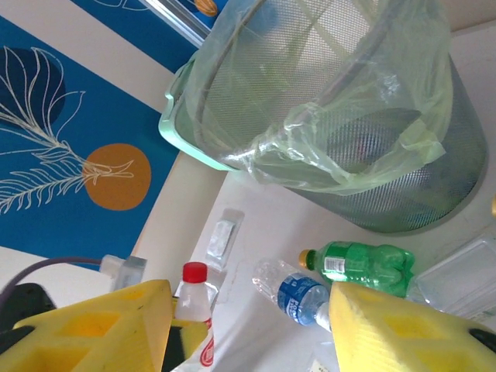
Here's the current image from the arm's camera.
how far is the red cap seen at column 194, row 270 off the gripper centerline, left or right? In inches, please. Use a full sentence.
The lateral move that lines the hand up with the red cap seen at column 194, row 270 is 2.6in left.
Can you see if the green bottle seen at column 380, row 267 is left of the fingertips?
No
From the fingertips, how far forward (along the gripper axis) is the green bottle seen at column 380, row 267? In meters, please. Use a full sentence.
Looking down the gripper's axis, the fingertips are behind the green bottle seen at column 380, row 267 by 0.213m.
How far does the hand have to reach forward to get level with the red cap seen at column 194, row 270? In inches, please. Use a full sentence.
For the fingertips to be even with the red cap seen at column 194, row 270, the arm must advance 8.1in.
